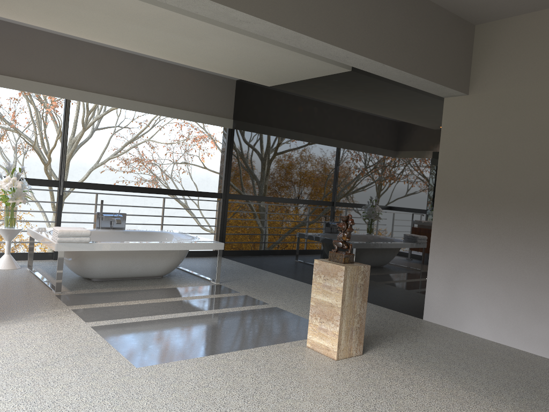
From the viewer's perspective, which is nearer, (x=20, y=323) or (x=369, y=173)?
(x=20, y=323)

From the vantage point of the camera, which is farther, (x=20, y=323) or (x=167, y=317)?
(x=167, y=317)

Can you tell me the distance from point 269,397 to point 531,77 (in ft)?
11.6

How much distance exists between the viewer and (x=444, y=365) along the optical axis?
360 cm

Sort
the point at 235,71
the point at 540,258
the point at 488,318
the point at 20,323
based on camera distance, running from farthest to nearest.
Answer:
1. the point at 235,71
2. the point at 488,318
3. the point at 540,258
4. the point at 20,323

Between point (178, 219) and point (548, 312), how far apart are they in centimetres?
680

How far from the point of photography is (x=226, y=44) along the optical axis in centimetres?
533

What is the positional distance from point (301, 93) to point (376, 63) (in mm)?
2868

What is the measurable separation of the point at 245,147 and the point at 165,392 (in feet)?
17.6

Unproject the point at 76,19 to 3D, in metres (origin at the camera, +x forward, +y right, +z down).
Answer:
(4.92, -2.04, -1.88)

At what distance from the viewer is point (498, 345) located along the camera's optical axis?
4270mm

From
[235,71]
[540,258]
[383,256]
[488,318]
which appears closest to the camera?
[540,258]

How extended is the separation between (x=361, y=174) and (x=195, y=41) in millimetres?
2452

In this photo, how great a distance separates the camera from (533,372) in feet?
11.9

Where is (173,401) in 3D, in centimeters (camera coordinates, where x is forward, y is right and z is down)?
(262, -56, 110)

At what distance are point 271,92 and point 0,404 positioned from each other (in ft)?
18.6

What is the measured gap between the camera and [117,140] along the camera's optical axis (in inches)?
335

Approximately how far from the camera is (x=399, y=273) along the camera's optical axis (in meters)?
5.23

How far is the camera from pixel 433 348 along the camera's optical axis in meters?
4.00

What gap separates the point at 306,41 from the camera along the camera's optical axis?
3473 mm

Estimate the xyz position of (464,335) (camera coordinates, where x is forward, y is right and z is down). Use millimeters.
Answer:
(4505, 1796, 1267)

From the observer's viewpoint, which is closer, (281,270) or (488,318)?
(488,318)

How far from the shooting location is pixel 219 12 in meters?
3.05
